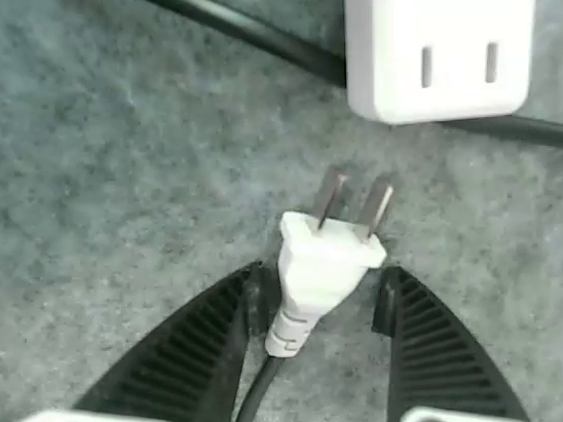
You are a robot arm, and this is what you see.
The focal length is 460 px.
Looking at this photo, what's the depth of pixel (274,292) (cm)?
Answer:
approx. 11.6 cm
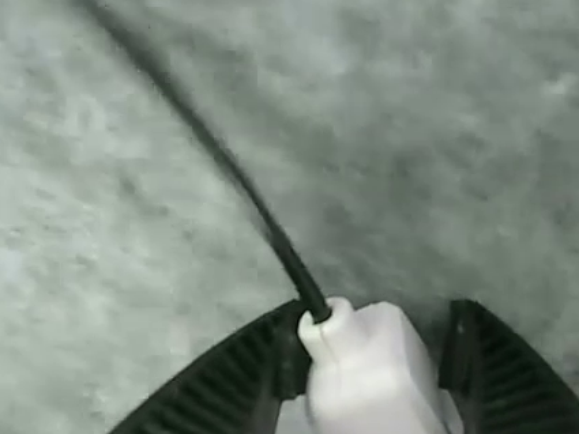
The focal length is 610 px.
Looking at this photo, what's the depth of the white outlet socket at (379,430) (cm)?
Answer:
approx. 9.8 cm
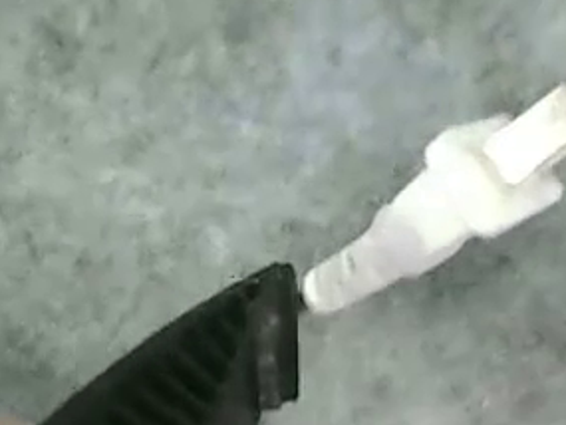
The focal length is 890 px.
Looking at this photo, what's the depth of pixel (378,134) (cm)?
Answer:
approx. 12.6 cm
